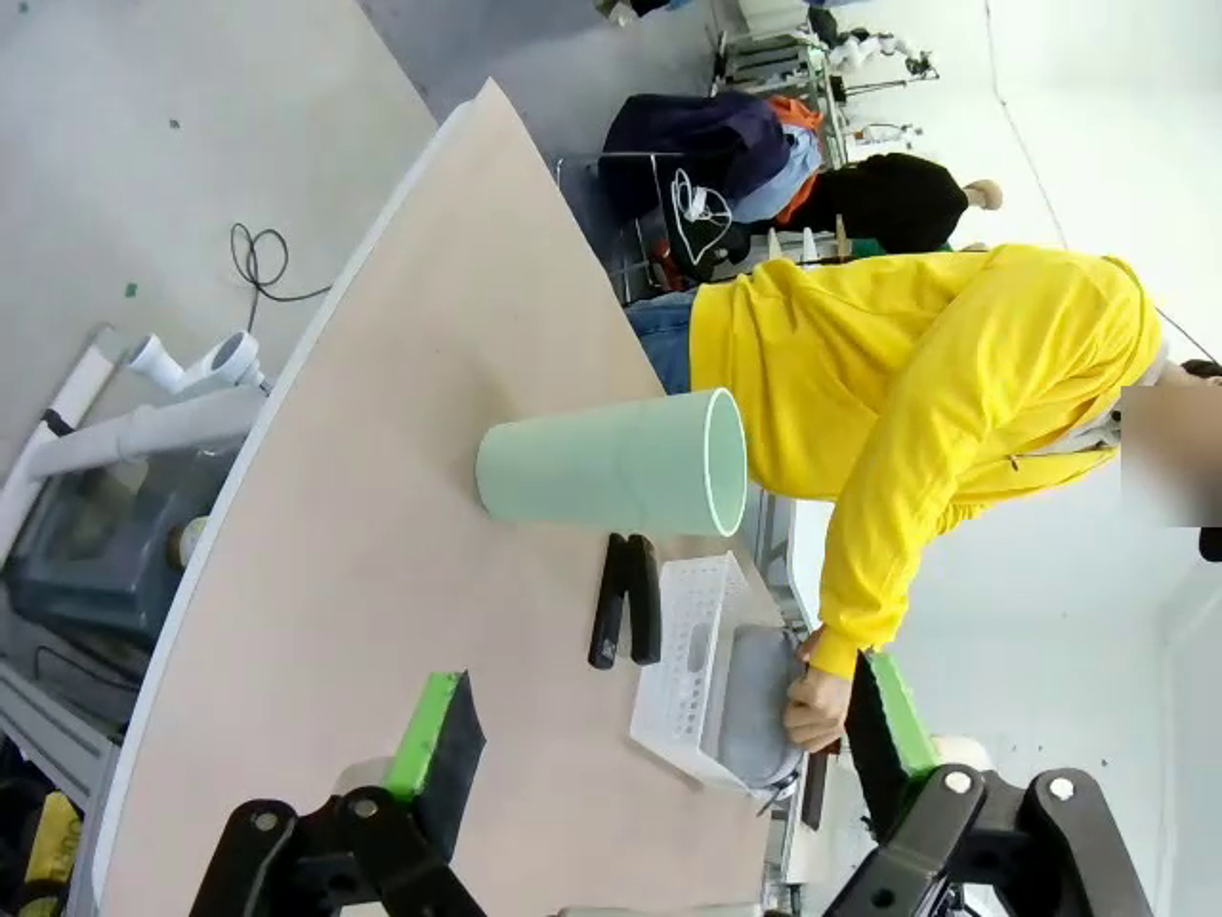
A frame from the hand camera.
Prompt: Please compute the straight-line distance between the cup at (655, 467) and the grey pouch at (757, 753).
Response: About 516 mm apart.

